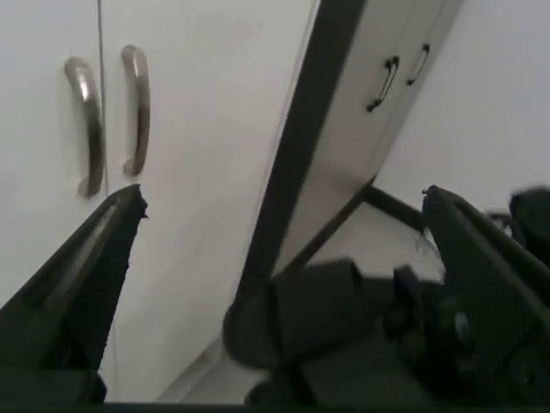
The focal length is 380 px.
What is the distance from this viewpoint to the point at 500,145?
1004mm

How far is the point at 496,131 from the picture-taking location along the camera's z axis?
0.992m

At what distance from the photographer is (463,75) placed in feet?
3.211

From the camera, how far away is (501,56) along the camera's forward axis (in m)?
0.918

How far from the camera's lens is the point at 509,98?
946 mm

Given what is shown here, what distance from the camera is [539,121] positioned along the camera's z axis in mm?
932

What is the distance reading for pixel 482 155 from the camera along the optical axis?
1038mm

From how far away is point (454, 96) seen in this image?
101.4cm
